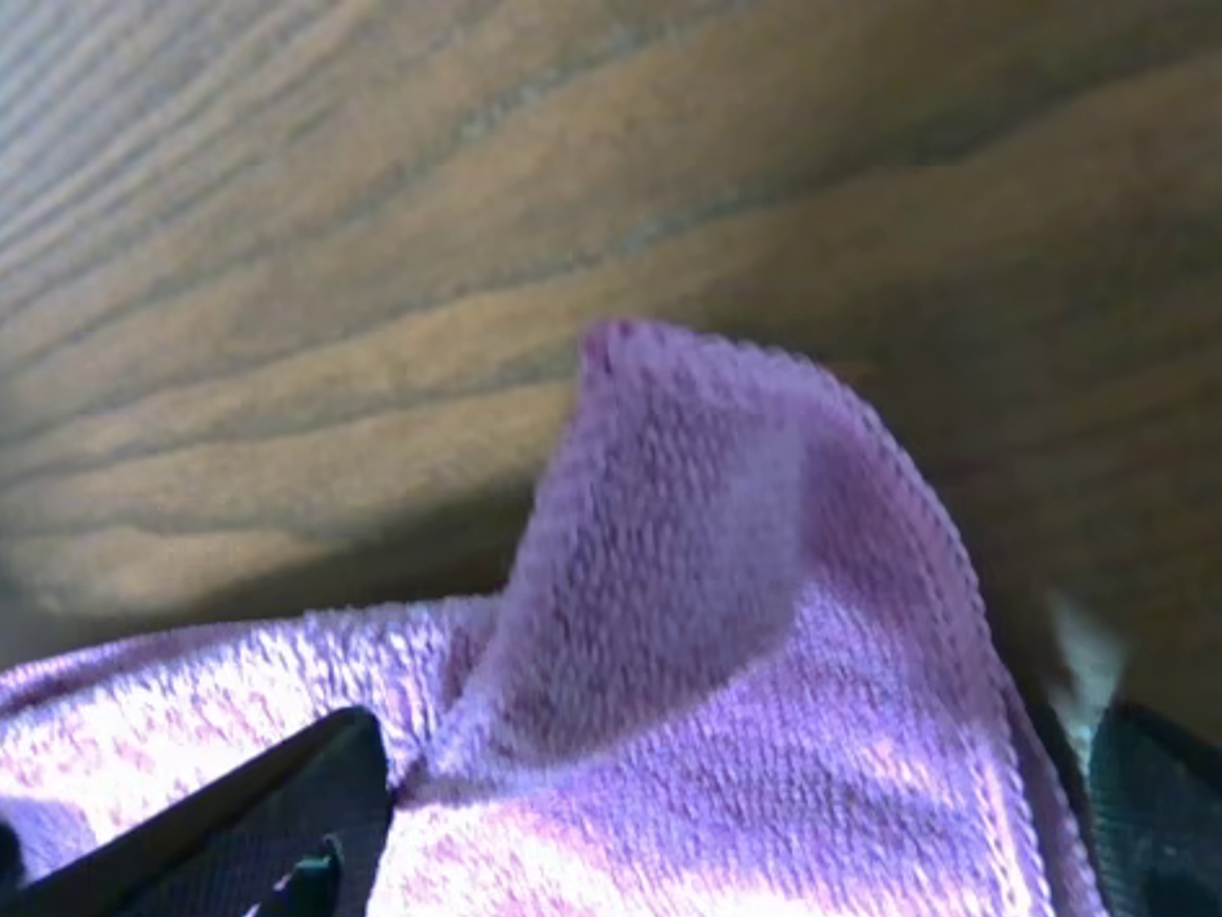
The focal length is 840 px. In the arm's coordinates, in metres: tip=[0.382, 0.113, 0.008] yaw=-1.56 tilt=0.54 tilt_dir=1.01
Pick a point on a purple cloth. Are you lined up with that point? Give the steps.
Purple cloth: at (713, 739)
Where the gripper would land: (789, 711)
Gap right in the image ~ -0.011 m
Gap up in the image ~ -0.006 m
Image right, in the arm's axes = (cos(yaw), sin(yaw)) = (cos(-1.56), sin(-1.56)) = (0.011, -1.000)
Image up, in the arm's axes = (-sin(yaw), cos(yaw)) = (1.000, 0.011)
Move = gap right * image right + gap up * image up = -0.011 * (0.011, -1.000) + (-0.006) * (1.000, 0.011) = (-0.006, 0.011) m
New position = tip + move = (0.382, 0.113) + (-0.006, 0.011) = (0.376, 0.124) m
Distance to move = sqrt((-0.006)**2 + 0.011**2) = 0.013 m
Lined up (within 0.02 m)? 0.013 < 0.02, so yes
